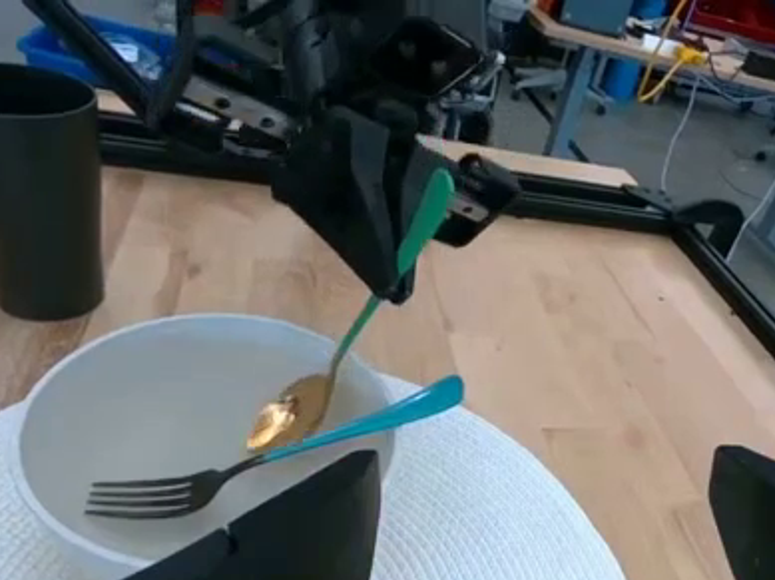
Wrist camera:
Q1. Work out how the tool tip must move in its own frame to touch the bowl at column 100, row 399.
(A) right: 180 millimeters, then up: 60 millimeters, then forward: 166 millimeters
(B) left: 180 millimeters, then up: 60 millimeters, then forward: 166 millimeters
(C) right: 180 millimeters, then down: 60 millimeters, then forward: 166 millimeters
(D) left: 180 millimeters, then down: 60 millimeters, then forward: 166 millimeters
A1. D

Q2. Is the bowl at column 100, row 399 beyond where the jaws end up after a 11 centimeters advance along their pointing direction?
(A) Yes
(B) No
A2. A

